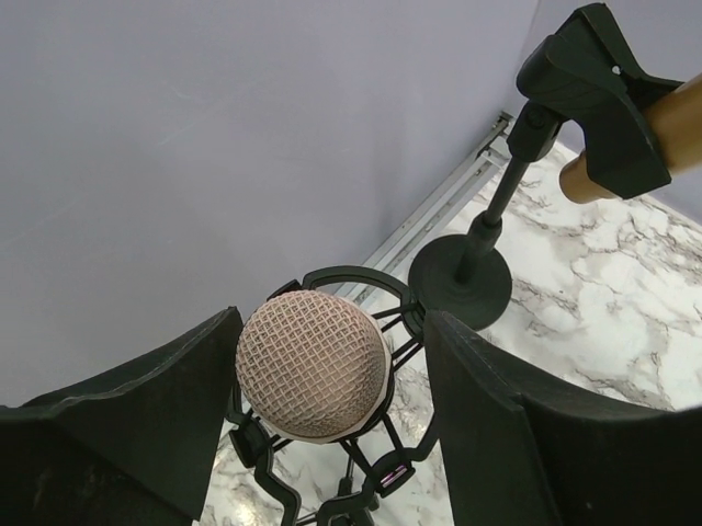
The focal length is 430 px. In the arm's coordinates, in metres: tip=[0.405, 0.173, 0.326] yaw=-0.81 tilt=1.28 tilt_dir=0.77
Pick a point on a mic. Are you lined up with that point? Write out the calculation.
Mic: at (313, 355)
Spot straight below the gripper: (335, 322)
Offset right in the image ~ -0.005 m
Offset up in the image ~ -0.016 m
Image right, in the arm's axes = (cos(yaw), sin(yaw)) = (cos(-0.81), sin(-0.81)) = (0.689, -0.724)
Image up, in the arm's axes = (-sin(yaw), cos(yaw)) = (0.724, 0.689)
Move = offset right * image right + offset up * image up = -0.005 * (0.689, -0.724) + (-0.016) * (0.724, 0.689) = (-0.015, -0.007) m
New position = tip + move = (0.405, 0.173) + (-0.015, -0.007) = (0.390, 0.166) m
Length of the move = sqrt((-0.015)**2 + (-0.007)**2) = 0.017 m
Lined up (within 0.02 m)? 0.017 < 0.02, so yes
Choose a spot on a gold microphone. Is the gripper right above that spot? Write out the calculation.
Gold microphone: at (674, 117)
Spot straight below the gripper: (335, 322)
Offset right in the image ~ 0.130 m
Offset up in the image ~ 0.077 m
Image right, in the arm's axes = (cos(yaw), sin(yaw)) = (cos(-0.81), sin(-0.81)) = (0.689, -0.724)
Image up, in the arm's axes = (-sin(yaw), cos(yaw)) = (0.724, 0.689)
Move = offset right * image right + offset up * image up = 0.130 * (0.689, -0.724) + 0.077 * (0.724, 0.689) = (0.145, -0.041) m
New position = tip + move = (0.405, 0.173) + (0.145, -0.041) = (0.550, 0.132) m
Length of the move = sqrt(0.145**2 + (-0.041)**2) = 0.151 m
Lined up (within 0.02 m)? 0.151 >= 0.02, so no
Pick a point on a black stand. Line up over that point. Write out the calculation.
Black stand: at (584, 77)
Spot straight below the gripper: (335, 322)
Offset right in the image ~ 0.101 m
Offset up in the image ~ 0.100 m
Image right, in the arm's axes = (cos(yaw), sin(yaw)) = (cos(-0.81), sin(-0.81)) = (0.689, -0.724)
Image up, in the arm's axes = (-sin(yaw), cos(yaw)) = (0.724, 0.689)
Move = offset right * image right + offset up * image up = 0.101 * (0.689, -0.724) + 0.100 * (0.724, 0.689) = (0.142, -0.004) m
New position = tip + move = (0.405, 0.173) + (0.142, -0.004) = (0.547, 0.169) m
Length of the move = sqrt(0.142**2 + (-0.004)**2) = 0.142 m
Lined up before moving (within 0.02 m)? 0.142 >= 0.02, so no
